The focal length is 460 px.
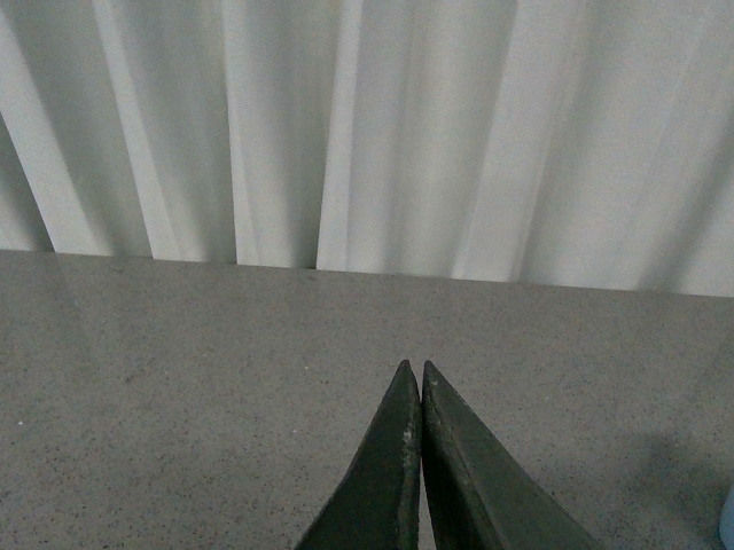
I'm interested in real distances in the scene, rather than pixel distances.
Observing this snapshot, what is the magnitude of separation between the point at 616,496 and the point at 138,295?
0.611 m

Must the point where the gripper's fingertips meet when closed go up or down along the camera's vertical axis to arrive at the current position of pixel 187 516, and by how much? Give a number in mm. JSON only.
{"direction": "down", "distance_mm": 165}

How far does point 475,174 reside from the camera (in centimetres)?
61.9

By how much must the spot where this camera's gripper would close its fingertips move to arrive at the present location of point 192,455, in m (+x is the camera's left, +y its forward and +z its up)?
(0.166, 0.308, -0.136)

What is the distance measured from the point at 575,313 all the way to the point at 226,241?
52.8cm

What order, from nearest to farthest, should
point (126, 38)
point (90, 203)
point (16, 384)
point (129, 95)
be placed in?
point (16, 384) → point (126, 38) → point (129, 95) → point (90, 203)

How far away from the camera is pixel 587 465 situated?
0.412m

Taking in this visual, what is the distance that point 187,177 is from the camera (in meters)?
0.646

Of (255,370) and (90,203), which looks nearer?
(255,370)

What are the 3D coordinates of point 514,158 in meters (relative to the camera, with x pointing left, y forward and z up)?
(-0.190, 0.587, 0.158)

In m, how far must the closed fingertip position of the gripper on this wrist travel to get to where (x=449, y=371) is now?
0.429

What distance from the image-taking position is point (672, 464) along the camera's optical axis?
415 millimetres

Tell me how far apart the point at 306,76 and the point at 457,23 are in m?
0.193

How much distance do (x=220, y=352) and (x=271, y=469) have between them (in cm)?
18.0

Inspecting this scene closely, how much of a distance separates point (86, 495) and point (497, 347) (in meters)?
0.439

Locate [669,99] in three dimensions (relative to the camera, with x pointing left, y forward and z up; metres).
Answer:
(-0.352, 0.527, 0.212)

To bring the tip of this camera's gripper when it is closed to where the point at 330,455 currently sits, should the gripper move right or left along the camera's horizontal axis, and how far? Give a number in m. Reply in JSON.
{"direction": "left", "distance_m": 0.041}

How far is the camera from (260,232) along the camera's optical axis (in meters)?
0.670

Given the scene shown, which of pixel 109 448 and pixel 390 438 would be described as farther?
pixel 109 448

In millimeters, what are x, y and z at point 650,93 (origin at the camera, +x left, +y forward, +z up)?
(-331, 526, 219)

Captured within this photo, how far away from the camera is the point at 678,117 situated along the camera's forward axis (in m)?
0.539

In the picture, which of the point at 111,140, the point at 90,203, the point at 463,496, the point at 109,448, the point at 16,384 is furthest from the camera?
the point at 90,203

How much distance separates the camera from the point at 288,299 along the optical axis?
2.093 ft

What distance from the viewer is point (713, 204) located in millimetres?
606

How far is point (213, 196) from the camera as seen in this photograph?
682 mm

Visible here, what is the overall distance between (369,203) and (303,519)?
406mm

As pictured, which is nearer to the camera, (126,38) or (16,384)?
(16,384)
